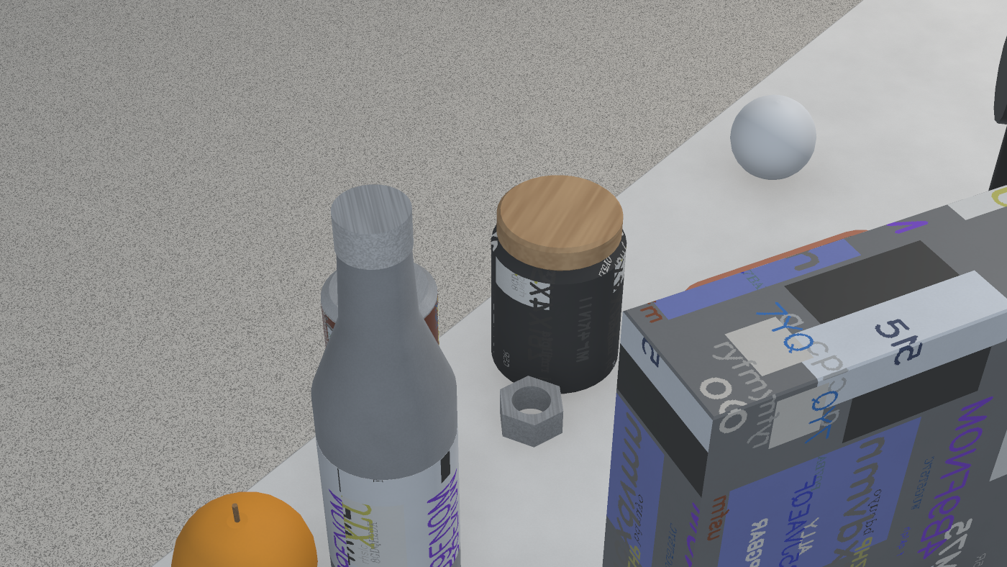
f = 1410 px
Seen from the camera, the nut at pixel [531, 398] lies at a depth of 76.1 centimeters.
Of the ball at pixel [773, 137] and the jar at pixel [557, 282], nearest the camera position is the jar.
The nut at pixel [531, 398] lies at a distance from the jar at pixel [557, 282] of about 7.9 centimeters.
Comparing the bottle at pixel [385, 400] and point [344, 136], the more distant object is point [344, 136].
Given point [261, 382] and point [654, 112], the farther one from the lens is point [654, 112].
